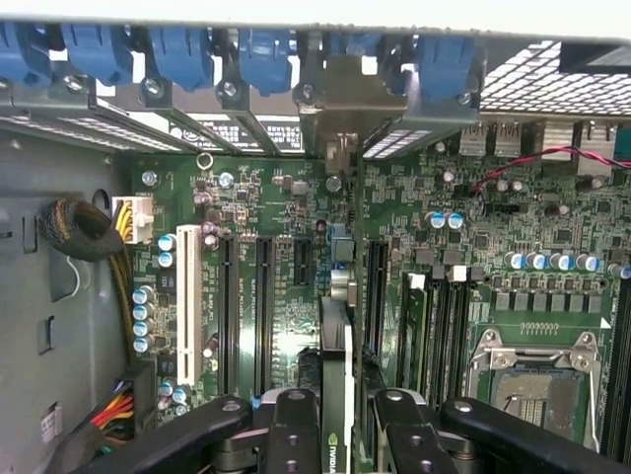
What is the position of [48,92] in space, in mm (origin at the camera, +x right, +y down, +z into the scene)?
(-69, -39, 100)

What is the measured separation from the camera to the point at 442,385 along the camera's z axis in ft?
0.726

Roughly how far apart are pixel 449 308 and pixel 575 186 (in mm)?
97

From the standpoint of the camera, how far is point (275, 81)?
0.303ft

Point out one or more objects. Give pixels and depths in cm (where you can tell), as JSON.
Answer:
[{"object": "CPU socket", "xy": [536, 379], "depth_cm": 22.1}, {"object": "gpu", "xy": [334, 396]}]

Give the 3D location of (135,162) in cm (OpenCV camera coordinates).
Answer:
(-9.7, -4.3, 20.8)

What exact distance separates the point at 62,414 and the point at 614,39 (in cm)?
22.2

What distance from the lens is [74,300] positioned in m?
0.176

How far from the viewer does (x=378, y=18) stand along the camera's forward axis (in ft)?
0.199

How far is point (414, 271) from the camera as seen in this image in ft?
0.706

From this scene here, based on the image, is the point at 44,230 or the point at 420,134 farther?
the point at 44,230

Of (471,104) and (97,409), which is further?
(97,409)

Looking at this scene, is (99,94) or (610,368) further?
(610,368)

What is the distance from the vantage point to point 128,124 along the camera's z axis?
0.132 m

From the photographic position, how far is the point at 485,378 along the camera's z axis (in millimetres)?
221

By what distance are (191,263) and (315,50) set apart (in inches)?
5.44

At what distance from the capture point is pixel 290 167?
0.210 metres

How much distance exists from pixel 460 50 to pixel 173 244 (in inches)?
6.64
